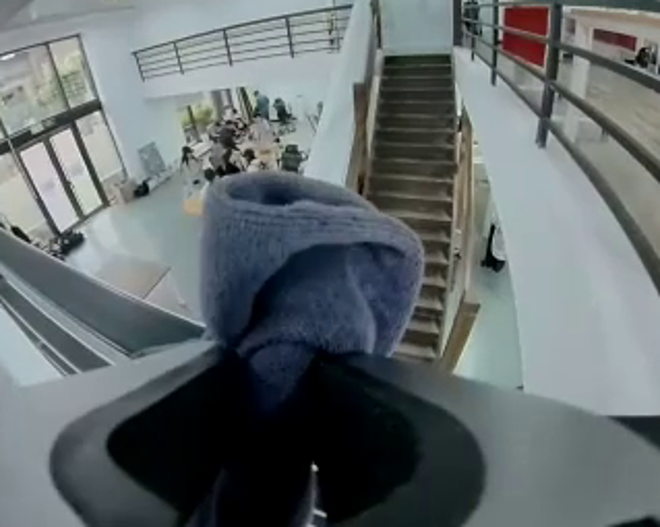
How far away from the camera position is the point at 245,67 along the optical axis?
19.486 feet

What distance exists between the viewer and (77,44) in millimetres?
4924

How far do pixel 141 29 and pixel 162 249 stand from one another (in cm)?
609.6

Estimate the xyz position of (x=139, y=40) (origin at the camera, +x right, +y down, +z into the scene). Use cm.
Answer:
(-502.2, -592.9, 603.6)

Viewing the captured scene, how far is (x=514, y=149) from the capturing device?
1653 millimetres

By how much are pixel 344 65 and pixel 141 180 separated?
7.204 m

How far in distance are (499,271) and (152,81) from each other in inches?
365.28

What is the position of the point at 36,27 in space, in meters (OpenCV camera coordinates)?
(-5.979, -4.657, 3.490)

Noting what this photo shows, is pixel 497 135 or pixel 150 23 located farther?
pixel 150 23

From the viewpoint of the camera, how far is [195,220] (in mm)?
6480

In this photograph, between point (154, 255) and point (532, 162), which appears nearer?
point (532, 162)

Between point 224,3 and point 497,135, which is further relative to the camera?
point 224,3

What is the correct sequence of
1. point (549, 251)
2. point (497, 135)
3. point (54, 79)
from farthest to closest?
point (54, 79)
point (497, 135)
point (549, 251)

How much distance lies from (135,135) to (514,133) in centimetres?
909.9

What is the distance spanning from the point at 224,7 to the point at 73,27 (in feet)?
12.838

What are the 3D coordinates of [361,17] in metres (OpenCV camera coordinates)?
(0.618, -3.599, 3.827)

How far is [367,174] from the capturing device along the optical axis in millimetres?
4453

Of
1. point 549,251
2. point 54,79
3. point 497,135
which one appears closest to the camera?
point 549,251

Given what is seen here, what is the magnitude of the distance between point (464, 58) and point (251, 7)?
457.2cm

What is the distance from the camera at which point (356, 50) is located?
3761 millimetres

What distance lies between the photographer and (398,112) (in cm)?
468.4

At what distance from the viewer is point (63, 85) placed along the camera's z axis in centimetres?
500.0

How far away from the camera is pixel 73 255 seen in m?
5.708
